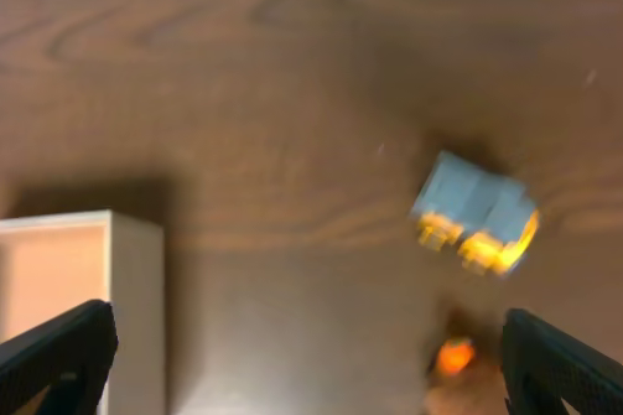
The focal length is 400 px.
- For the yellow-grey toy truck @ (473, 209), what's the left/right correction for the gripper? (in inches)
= right 5.3
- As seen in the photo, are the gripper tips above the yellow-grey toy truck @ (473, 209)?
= no
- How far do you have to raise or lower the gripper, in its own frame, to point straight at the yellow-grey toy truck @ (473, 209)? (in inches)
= down 2.9
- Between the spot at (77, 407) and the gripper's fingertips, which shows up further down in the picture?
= the spot at (77, 407)
